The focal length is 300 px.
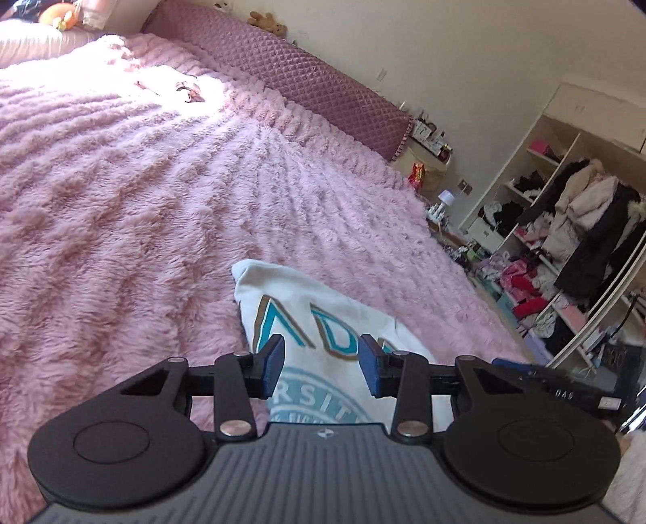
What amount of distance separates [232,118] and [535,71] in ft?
9.187

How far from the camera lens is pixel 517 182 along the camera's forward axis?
251.8cm

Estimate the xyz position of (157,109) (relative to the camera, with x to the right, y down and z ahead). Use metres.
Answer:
(-0.504, -0.481, 0.713)

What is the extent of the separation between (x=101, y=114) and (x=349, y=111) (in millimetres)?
1691

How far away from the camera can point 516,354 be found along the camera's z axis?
0.689 meters

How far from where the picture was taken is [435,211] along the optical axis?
1.701m

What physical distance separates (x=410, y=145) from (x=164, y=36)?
1.938 m

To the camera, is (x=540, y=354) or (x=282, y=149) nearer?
(x=282, y=149)

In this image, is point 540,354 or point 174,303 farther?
point 540,354

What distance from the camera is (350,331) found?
0.362 metres

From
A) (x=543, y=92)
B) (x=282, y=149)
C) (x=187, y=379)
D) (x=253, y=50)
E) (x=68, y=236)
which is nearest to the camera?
(x=187, y=379)

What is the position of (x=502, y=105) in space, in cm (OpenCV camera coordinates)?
(163.1, -149.6, 209.2)

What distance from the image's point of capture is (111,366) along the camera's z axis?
182mm

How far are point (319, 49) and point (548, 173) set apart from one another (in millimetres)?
2429

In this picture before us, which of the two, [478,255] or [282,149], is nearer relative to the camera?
[282,149]

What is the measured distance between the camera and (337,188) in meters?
1.104

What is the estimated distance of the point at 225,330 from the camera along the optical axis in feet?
0.942

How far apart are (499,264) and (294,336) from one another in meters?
2.544

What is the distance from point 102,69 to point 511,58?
9.780 ft

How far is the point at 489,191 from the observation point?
8.485 feet

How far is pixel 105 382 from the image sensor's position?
169 millimetres

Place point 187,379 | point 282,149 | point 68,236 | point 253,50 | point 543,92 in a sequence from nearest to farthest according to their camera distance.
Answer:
point 187,379 → point 68,236 → point 282,149 → point 253,50 → point 543,92

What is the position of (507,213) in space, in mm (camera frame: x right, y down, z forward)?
(1755, -533, 2470)
